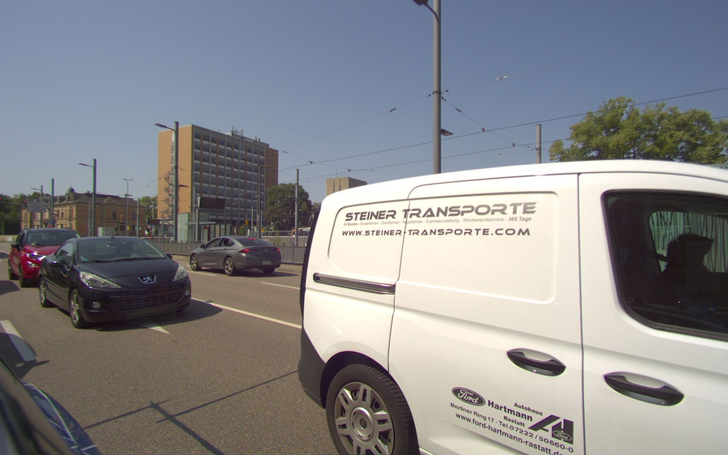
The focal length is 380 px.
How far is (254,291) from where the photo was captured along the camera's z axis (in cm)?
993

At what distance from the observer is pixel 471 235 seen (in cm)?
184

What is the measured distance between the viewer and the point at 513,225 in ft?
5.92

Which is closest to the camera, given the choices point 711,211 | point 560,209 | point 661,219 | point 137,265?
point 711,211

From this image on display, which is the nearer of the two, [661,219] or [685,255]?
[685,255]

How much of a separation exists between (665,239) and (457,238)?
0.82 metres

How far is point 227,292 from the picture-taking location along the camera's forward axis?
379 inches

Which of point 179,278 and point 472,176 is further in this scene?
point 179,278

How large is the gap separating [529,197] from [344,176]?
1290mm

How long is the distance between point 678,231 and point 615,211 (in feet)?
0.70

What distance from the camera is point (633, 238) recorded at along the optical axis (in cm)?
149

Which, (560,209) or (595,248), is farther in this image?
(560,209)

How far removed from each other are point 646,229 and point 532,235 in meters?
0.40

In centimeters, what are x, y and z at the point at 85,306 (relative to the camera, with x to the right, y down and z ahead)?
(-403, 112, 544)

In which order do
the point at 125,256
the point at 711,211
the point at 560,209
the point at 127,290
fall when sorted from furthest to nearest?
the point at 125,256 → the point at 127,290 → the point at 560,209 → the point at 711,211

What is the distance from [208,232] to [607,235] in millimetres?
46314

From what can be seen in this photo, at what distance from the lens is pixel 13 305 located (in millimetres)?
7717

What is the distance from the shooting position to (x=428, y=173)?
7.31ft

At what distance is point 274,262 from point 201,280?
2.46 metres

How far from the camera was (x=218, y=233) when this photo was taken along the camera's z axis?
41826 millimetres

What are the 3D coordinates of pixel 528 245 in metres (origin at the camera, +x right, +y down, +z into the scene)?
(0.70, 0.07, 1.62)

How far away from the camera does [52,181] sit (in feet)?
169

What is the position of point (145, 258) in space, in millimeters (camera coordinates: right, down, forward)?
(-3864, 536, 6644)
